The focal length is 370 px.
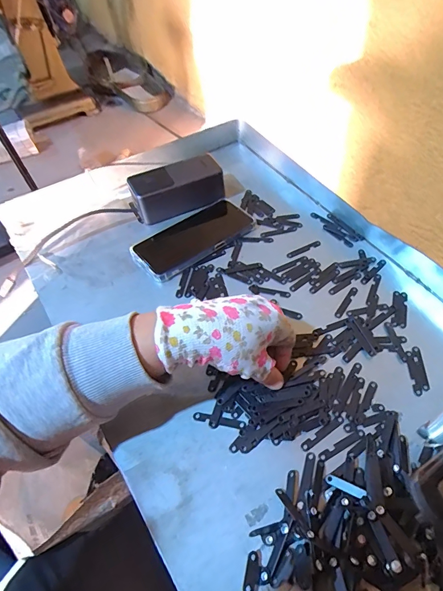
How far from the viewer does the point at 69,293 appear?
49.1 cm

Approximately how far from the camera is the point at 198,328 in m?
0.298

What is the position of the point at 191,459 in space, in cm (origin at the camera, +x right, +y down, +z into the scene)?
(-2.8, 15.4, 33.7)

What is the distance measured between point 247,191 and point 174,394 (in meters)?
0.343

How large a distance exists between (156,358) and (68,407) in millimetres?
75

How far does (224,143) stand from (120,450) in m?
0.530

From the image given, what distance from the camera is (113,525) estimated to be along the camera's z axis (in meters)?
0.463

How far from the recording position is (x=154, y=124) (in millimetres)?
2434

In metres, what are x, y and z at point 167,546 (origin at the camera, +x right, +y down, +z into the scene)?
(-0.045, 0.208, 0.294)

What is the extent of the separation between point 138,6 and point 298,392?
245.2 centimetres

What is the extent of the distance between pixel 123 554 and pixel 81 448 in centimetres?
33.5

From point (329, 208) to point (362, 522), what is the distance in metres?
0.410

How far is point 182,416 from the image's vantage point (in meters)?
0.364

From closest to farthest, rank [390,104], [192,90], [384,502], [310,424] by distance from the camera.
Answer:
[384,502] < [310,424] < [390,104] < [192,90]

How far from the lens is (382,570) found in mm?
249

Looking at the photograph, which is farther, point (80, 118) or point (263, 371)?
point (80, 118)

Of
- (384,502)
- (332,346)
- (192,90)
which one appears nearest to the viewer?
(384,502)

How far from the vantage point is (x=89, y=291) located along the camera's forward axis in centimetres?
48.0

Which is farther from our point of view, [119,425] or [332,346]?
[332,346]

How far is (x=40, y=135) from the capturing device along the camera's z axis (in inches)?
89.22

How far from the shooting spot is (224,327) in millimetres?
302

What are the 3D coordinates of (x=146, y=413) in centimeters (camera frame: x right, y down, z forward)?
(-7.4, 11.9, 36.9)

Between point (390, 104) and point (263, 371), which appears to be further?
point (390, 104)
